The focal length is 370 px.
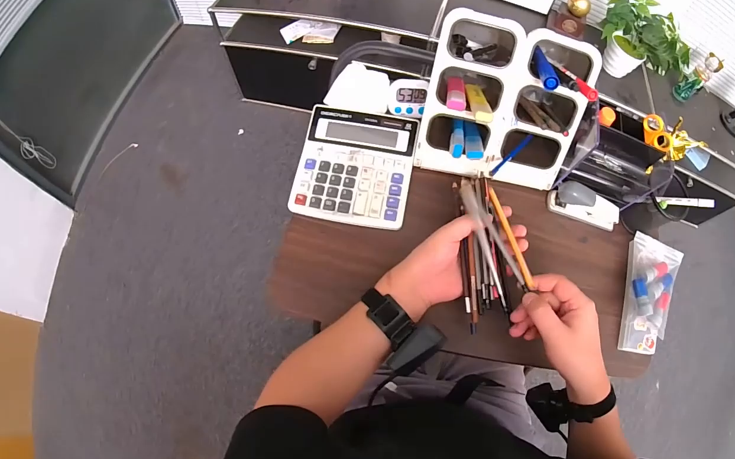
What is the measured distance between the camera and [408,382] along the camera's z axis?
1.933 feet

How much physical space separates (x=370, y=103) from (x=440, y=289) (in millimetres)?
304

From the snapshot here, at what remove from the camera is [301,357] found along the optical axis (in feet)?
1.24

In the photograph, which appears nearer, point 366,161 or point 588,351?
point 588,351

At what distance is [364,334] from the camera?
39.3 centimetres

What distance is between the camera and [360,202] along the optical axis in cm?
49.0

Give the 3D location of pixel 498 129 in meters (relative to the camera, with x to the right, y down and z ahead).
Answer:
(0.172, -0.136, 0.455)

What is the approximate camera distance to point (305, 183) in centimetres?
49.9

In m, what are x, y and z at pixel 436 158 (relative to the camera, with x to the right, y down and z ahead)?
(0.095, -0.099, 0.497)

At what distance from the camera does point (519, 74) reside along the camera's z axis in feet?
1.31

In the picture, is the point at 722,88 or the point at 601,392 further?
the point at 722,88

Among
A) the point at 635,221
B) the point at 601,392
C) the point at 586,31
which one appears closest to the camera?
the point at 601,392

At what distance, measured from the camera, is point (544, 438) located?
52.6cm

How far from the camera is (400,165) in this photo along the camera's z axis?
50.3 centimetres

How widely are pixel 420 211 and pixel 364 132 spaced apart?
0.14 m

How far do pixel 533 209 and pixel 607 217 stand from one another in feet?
0.42

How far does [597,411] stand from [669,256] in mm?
310

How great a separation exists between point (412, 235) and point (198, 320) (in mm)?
946

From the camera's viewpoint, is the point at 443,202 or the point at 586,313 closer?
the point at 586,313

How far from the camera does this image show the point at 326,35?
1087 millimetres

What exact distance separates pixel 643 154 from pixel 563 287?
0.896ft

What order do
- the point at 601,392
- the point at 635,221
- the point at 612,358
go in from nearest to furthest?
the point at 601,392 < the point at 612,358 < the point at 635,221

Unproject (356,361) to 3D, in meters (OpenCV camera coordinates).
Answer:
(-0.016, 0.143, 0.379)
